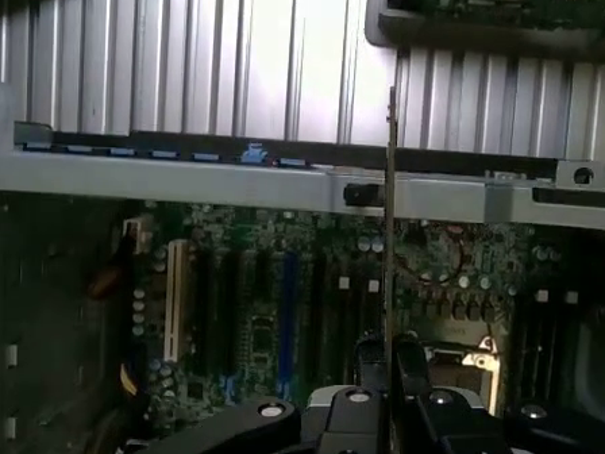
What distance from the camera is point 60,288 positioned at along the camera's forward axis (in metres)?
0.321

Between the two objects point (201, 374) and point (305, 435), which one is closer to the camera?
point (305, 435)

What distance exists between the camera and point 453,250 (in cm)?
37.2

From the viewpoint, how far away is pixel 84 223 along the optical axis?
0.341 m

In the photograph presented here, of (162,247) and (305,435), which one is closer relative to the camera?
(305,435)

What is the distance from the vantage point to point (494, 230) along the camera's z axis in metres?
0.367

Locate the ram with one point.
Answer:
(389, 245)

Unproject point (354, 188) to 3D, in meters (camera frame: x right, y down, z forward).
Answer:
(0.022, -0.016, 0.224)

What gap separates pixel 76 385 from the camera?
35.0 centimetres

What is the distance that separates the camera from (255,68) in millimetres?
390

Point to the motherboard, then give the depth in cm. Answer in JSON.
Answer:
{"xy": [303, 299], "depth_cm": 38.8}

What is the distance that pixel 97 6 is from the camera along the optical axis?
1.301ft

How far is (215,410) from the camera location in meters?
0.408

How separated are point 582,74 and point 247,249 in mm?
274

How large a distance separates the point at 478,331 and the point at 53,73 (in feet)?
1.206

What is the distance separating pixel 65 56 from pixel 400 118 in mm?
255

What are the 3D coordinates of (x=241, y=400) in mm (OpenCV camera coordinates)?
(-44, 127, 403)

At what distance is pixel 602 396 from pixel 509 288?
89 millimetres

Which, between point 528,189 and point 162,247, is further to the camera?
point 162,247
